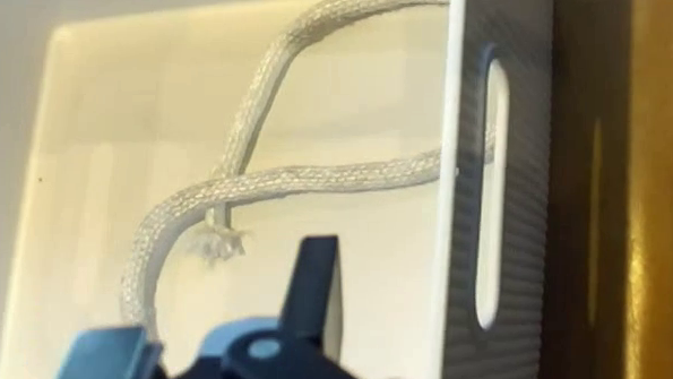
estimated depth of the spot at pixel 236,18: 526 millimeters
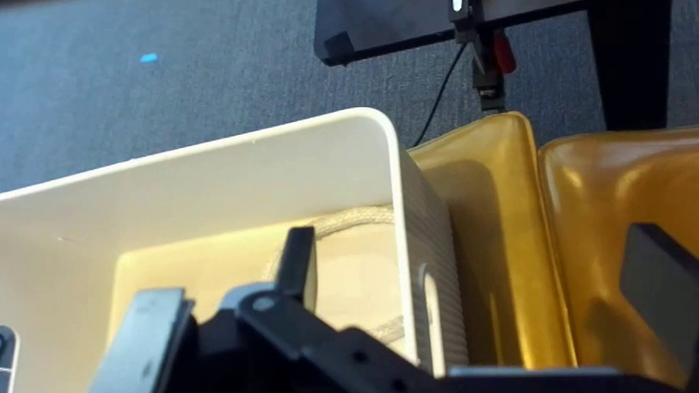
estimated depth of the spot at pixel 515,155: 448 millimeters
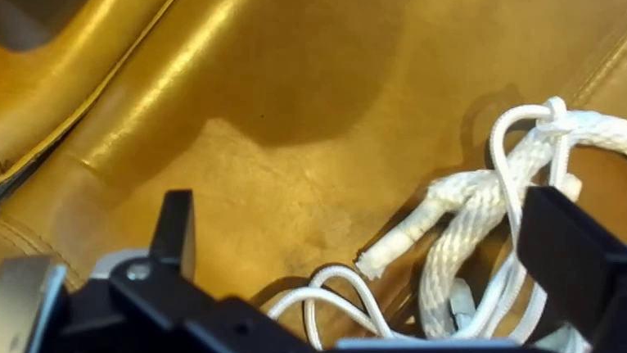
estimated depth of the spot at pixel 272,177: 348 millimeters
